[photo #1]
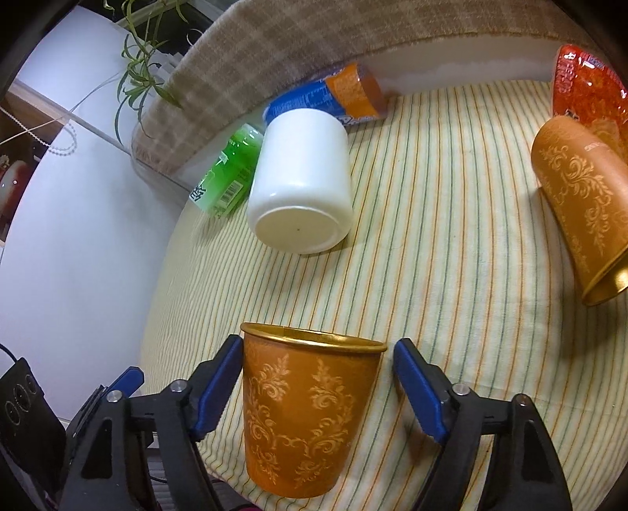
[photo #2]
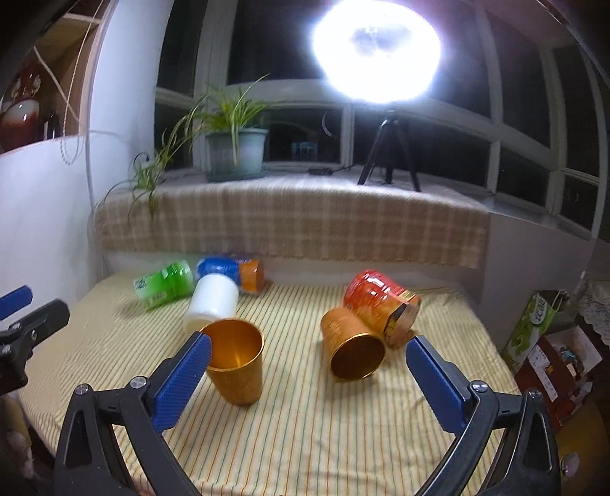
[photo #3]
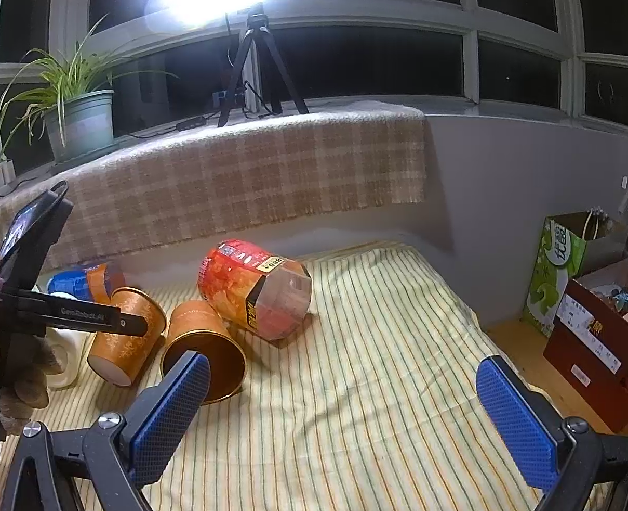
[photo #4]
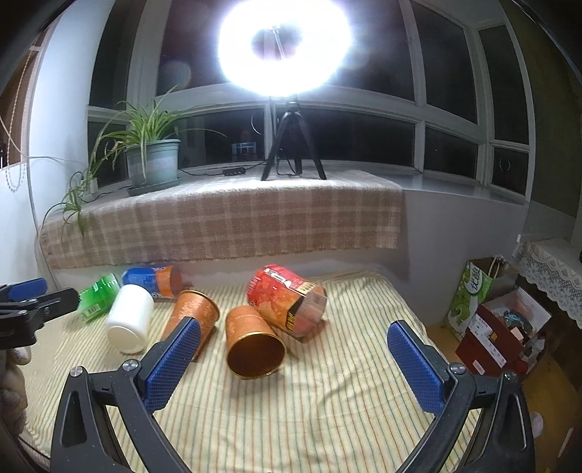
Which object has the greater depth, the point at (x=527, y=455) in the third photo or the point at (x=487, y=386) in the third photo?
the point at (x=487, y=386) in the third photo
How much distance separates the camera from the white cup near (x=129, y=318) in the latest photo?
24.1 cm
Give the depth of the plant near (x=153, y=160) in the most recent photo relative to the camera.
40.3 cm
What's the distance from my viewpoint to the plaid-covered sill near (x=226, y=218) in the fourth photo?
38.2 cm
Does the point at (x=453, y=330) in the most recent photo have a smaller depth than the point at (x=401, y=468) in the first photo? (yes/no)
no
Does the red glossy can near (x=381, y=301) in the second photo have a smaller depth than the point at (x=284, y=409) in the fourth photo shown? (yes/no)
no
